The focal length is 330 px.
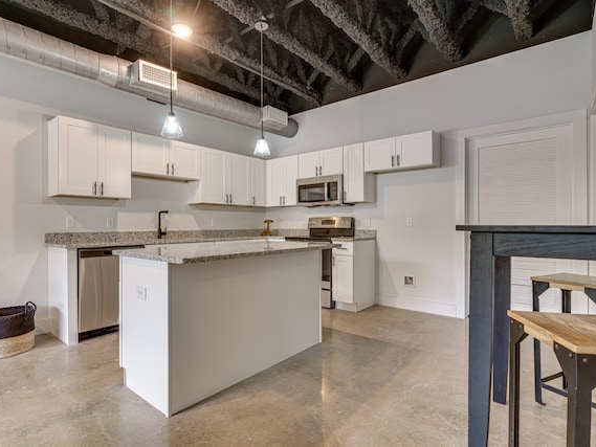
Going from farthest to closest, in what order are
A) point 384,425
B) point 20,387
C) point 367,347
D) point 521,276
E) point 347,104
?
point 347,104 > point 521,276 > point 367,347 > point 20,387 > point 384,425

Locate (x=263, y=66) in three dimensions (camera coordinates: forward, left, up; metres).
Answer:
(4.11, 0.44, 1.96)

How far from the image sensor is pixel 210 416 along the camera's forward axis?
191 centimetres

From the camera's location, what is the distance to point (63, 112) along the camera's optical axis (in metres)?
3.52

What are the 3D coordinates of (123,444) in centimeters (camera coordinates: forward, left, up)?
(164, 89, -112)

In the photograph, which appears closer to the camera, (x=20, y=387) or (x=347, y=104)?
(x=20, y=387)

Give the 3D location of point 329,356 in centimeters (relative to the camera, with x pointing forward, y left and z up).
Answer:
(278, -26, -111)

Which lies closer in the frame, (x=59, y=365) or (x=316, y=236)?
(x=59, y=365)

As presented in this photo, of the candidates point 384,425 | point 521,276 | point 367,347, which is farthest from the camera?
point 521,276

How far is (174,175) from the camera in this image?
423cm

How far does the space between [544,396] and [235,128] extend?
4988 millimetres

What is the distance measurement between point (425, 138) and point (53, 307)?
14.6 ft

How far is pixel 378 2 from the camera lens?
12.0 ft

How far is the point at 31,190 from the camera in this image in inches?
130

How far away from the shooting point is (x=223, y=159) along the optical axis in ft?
15.8

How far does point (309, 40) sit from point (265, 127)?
1.51m

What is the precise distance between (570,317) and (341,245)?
3053mm

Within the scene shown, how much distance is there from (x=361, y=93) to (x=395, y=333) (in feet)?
10.9

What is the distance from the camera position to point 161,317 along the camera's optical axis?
1.95m

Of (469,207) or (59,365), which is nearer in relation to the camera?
(59,365)

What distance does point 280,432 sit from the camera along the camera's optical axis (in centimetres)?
176

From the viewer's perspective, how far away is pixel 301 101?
5492mm

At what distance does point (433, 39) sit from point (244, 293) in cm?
328
